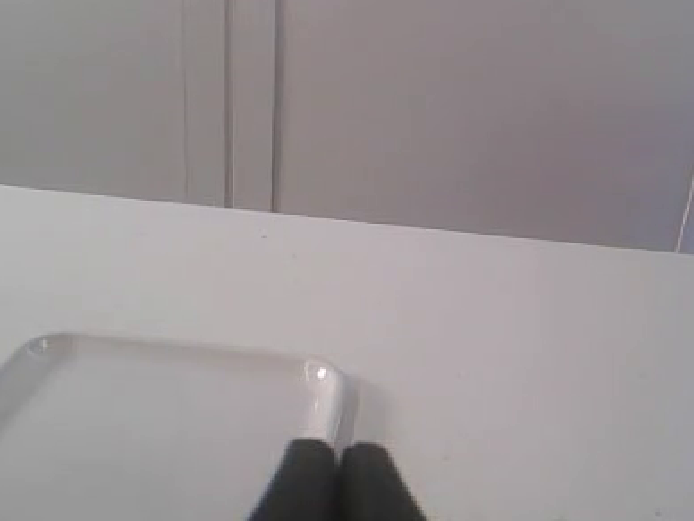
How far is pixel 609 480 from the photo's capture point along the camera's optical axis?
449 mm

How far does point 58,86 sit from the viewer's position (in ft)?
3.295

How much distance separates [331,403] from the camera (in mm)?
497

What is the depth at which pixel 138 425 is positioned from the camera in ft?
1.542

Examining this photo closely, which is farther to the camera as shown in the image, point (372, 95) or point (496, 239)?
point (372, 95)

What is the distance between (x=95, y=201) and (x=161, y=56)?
0.840 feet

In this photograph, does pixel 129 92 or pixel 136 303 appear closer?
pixel 136 303

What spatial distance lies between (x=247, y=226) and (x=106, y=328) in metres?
0.205

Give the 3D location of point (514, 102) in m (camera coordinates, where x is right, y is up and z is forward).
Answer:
(0.176, 0.166, 0.938)

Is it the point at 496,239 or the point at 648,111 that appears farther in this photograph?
the point at 648,111

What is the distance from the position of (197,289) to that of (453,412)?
0.725 ft

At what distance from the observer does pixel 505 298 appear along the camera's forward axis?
0.635 meters

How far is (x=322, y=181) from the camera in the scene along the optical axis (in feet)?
3.297

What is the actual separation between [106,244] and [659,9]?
1.904 ft

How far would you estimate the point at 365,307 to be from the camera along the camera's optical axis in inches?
24.16

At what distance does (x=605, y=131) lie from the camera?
93.7 cm

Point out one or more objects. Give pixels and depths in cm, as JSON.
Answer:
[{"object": "tray", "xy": [124, 491], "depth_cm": 41.9}]

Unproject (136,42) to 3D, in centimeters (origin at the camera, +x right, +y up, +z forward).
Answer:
(-23.0, 23.9, 97.1)
